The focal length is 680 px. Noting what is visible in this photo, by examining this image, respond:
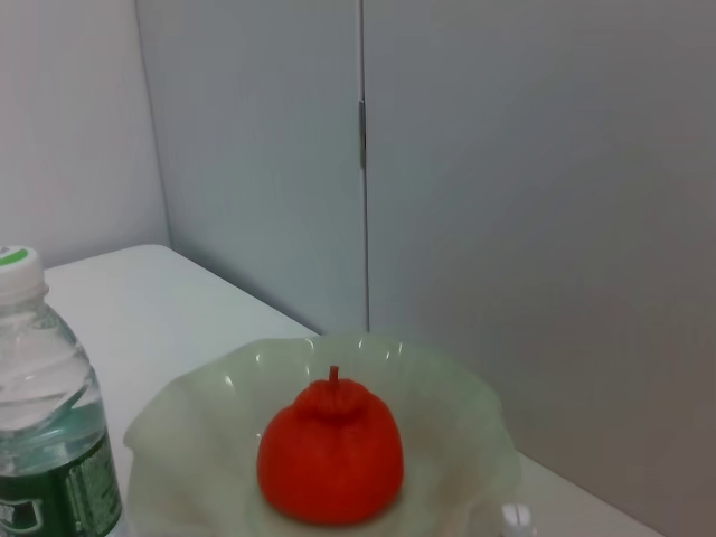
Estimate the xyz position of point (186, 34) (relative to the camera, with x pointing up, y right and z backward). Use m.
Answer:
(0.230, -0.174, -0.666)

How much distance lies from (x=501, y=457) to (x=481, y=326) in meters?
0.09

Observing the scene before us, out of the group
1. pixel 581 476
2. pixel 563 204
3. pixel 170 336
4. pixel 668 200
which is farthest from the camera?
pixel 170 336

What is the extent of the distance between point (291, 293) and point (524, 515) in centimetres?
31.4

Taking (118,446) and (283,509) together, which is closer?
(283,509)

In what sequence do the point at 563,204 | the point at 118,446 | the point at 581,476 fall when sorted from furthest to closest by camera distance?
the point at 118,446 > the point at 581,476 > the point at 563,204

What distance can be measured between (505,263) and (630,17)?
153 millimetres

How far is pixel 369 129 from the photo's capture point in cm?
47.6

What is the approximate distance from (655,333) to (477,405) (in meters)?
0.12

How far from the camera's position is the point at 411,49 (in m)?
0.42

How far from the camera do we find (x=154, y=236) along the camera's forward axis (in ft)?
2.77

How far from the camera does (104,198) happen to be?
792 millimetres

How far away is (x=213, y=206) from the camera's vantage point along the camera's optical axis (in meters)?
0.73

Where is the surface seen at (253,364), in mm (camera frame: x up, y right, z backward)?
(-65, -77, -469)

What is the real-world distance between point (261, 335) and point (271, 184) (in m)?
0.14

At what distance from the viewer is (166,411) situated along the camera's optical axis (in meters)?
0.41

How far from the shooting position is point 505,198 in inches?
15.49

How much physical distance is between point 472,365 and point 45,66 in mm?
552

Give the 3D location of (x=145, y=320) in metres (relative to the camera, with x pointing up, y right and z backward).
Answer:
(-0.047, -0.206, -0.640)

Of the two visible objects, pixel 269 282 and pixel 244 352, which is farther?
pixel 269 282

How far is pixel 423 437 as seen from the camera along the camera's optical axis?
0.43 meters

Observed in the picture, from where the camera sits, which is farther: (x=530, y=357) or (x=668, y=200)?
(x=530, y=357)

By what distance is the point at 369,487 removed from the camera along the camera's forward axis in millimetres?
377
